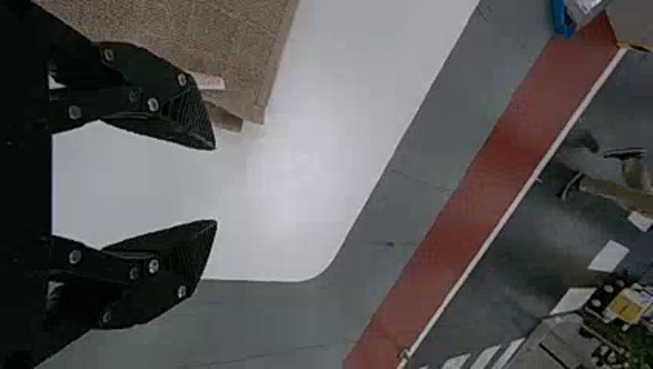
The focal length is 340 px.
**Question:** Determine whether the towel near [230, 45] or the spot at [607, 174] is closer to the camera.
**Answer:** The towel near [230, 45], I think.

**Question:** What's the depth to the spot at [592, 163]?
**Answer:** Maybe 3.05 meters.

**Question:** which is deeper the spot at [418, 179] or the spot at [453, 203]
**Answer:** Probably the spot at [453, 203].

